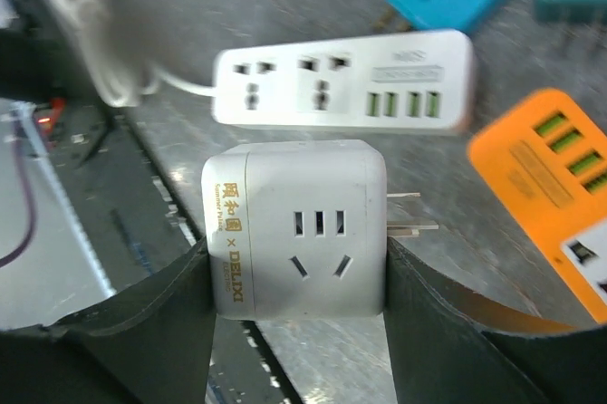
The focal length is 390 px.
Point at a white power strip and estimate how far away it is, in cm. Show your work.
Pixel: (343, 75)
Endpoints: (314, 41), (314, 128)
Span in pixels = 128 - 41 = 87 px
True span ≈ 5.0 cm
Distance from the camera = focal length × true span / span in pixels = 390 × 5.0 / 87 = 22.4 cm
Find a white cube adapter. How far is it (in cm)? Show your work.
Pixel: (284, 197)
Endpoints: (207, 234), (387, 226)
Span in pixels = √((387 - 207)² + (234 - 226)²) = 180 px
True span ≈ 5.5 cm
Distance from the camera = focal length × true span / span in pixels = 390 × 5.5 / 180 = 11.9 cm
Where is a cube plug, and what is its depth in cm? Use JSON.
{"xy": [294, 242], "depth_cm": 12.0}
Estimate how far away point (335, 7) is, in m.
0.25
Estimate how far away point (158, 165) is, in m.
0.33
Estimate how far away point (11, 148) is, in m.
0.44
